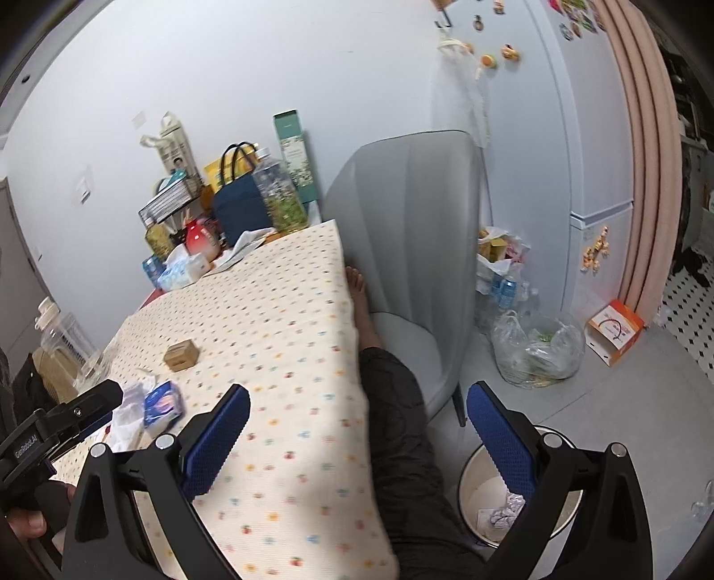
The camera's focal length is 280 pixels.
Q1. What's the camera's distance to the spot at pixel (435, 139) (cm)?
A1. 46.6 cm, roughly.

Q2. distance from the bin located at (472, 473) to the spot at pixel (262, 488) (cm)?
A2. I get 43.2 cm.

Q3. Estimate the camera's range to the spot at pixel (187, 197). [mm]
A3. Estimated at 802 mm.

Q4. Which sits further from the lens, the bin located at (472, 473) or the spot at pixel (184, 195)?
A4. The farther one is the spot at pixel (184, 195).

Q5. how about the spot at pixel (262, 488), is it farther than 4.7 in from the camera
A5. yep

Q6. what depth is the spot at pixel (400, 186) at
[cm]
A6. Looks like 58.9 cm.

